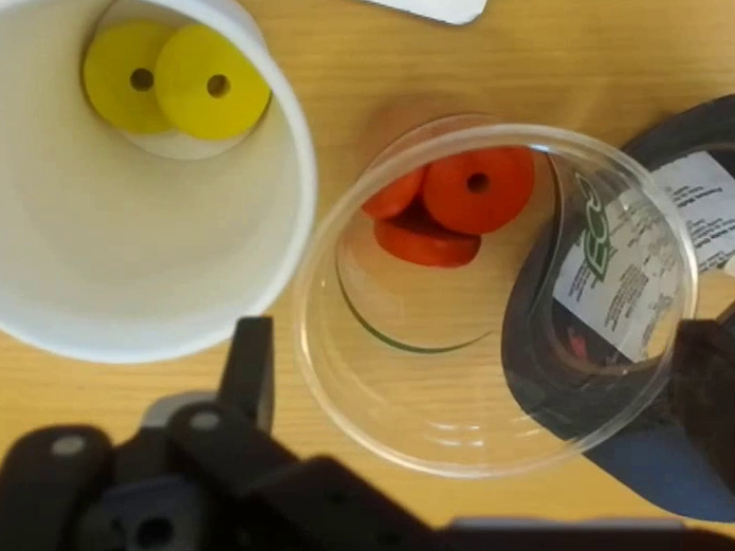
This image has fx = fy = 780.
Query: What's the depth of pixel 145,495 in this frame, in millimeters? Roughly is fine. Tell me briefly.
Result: It's 110 millimetres away.
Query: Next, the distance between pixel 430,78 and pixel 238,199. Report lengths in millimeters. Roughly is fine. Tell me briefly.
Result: They're about 81 millimetres apart.
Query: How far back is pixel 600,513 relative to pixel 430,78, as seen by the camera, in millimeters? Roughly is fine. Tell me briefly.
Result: I'd say 108 millimetres.
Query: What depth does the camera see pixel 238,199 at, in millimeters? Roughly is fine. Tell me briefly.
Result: Around 234 millimetres.
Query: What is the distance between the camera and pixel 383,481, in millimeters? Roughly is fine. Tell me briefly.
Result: Pixel 383,481 sits about 356 millimetres away.
